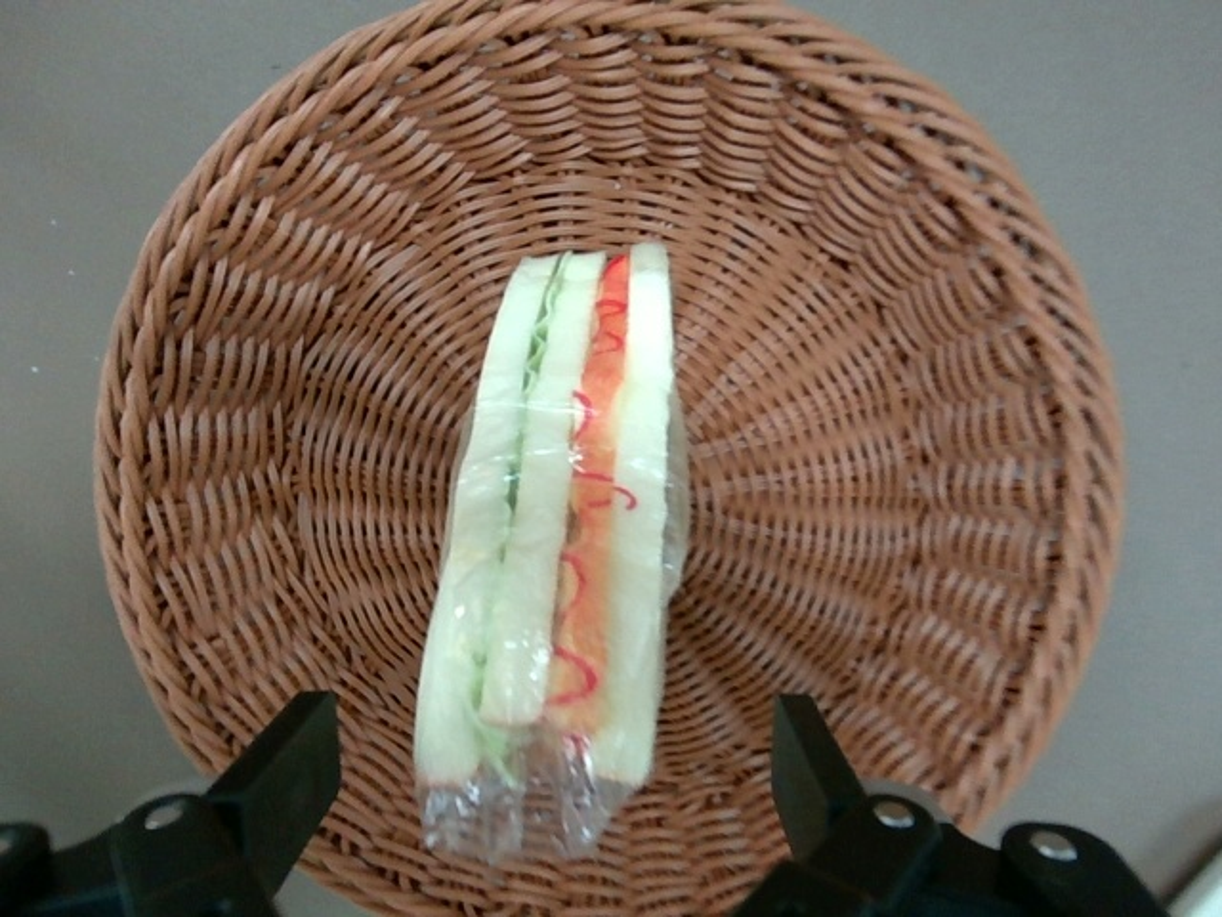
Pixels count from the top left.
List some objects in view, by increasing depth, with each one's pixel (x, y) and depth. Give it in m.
wrapped sandwich: [541, 686], 0.145 m
brown wicker basket: [902, 413], 0.244 m

